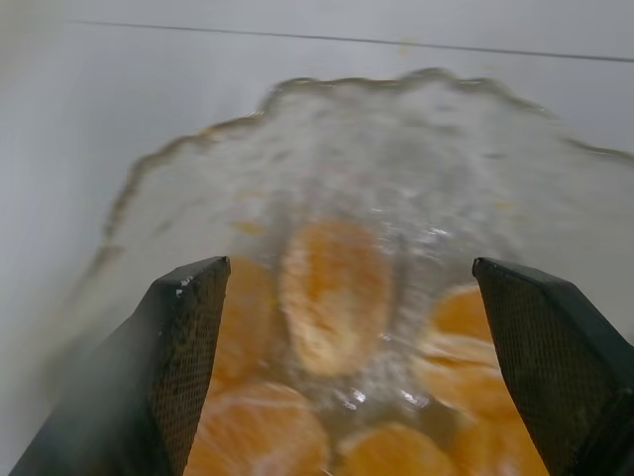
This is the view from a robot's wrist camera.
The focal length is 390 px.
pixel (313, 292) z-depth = 14 centimetres
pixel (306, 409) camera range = 13 centimetres
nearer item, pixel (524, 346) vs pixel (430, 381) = pixel (524, 346)
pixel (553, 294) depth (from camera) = 7 centimetres
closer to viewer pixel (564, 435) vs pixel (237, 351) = pixel (564, 435)
